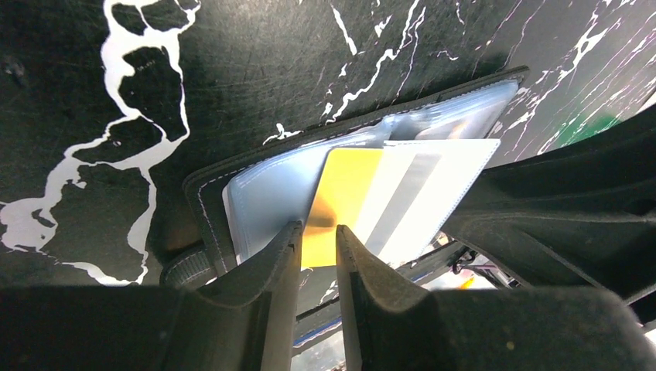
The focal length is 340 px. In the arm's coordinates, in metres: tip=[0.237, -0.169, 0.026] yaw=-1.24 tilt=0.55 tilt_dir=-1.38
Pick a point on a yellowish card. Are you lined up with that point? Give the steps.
Yellowish card: at (351, 162)
Spot straight below the gripper: (316, 228)
Error right in the picture ≈ 0.016 m
Error up in the picture ≈ 0.036 m
Picture right, in the arm's axes = (cos(yaw), sin(yaw)) = (cos(-1.24), sin(-1.24)) = (0.325, -0.946)
Picture up, in the arm's axes = (-sin(yaw), cos(yaw)) = (0.946, 0.325)
Move = error right · picture right + error up · picture up = 0.016 · (0.325, -0.946) + 0.036 · (0.946, 0.325) = (0.039, -0.003) m
Target = tip + move = (0.237, -0.169) + (0.039, -0.003) = (0.276, -0.172) m
Length of the move = √(0.039² + (-0.003)²) = 0.039 m
Lined up (within 0.02 m)? 0.039 ≥ 0.02, so no
